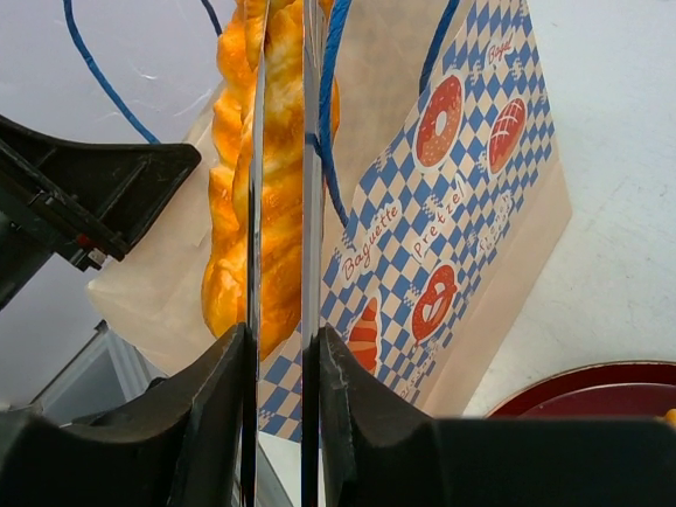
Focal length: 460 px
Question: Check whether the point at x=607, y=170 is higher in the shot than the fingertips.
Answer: Yes.

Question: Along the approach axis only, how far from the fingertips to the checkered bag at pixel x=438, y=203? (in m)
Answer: 0.117 m.

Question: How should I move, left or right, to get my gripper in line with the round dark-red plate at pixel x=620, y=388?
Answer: Right.

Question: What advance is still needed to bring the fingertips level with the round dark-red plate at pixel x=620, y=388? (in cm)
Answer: 7.9 cm.

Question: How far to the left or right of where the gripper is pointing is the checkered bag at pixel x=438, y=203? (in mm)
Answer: Right: 82 mm.

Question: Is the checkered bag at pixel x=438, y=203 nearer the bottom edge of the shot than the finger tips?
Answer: No.

